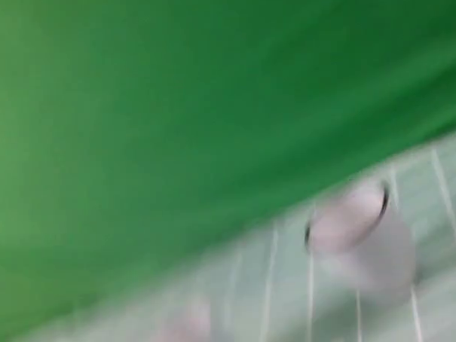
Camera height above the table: 33.3 cm
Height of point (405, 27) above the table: 11.5 cm
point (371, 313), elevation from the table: 0.0 cm
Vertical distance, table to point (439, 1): 12.0 cm
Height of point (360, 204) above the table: 6.8 cm
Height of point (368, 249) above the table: 5.6 cm
